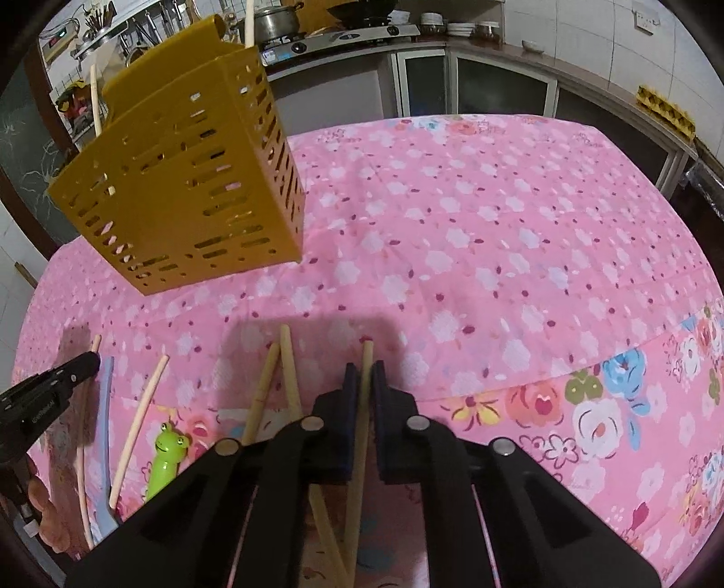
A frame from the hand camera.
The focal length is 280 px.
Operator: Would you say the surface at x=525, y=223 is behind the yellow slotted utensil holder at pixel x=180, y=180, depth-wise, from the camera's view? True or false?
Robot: True
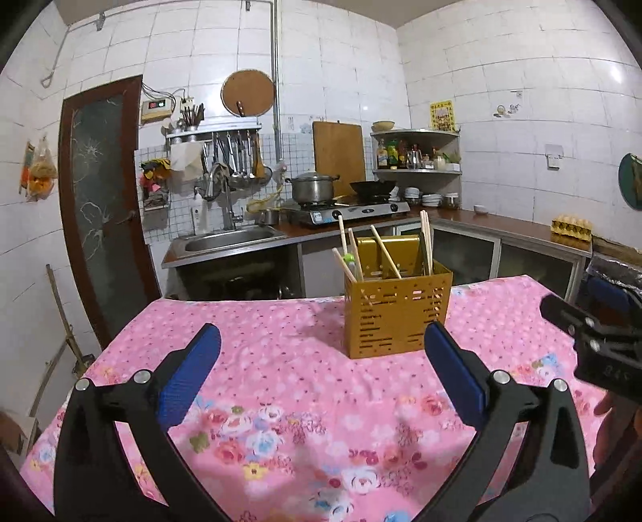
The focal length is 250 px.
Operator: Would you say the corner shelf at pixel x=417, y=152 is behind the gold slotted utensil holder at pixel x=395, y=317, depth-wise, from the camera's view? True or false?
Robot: True
